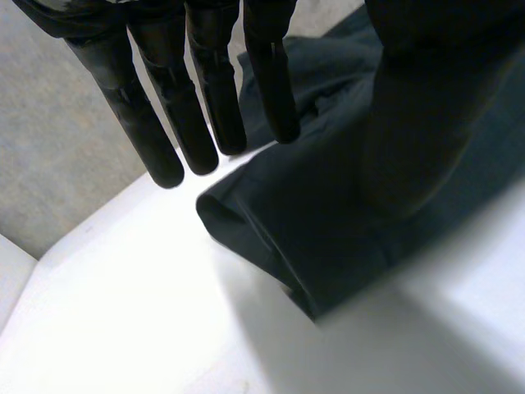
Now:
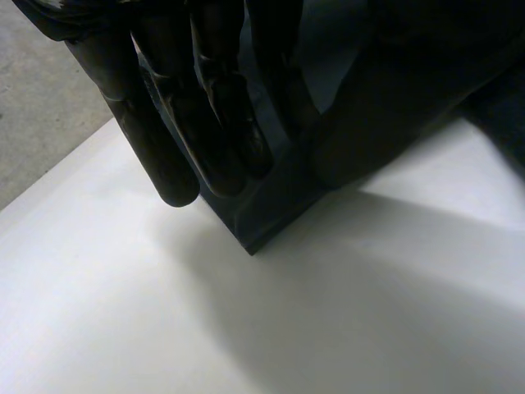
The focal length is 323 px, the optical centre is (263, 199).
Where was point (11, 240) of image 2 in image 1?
[146, 206]
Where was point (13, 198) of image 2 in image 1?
[144, 171]
